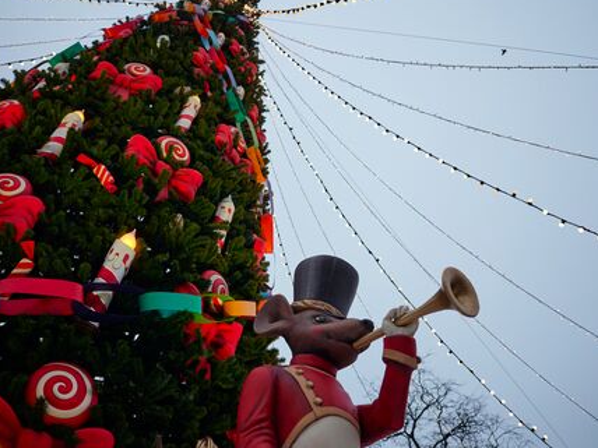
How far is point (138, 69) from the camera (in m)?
2.913
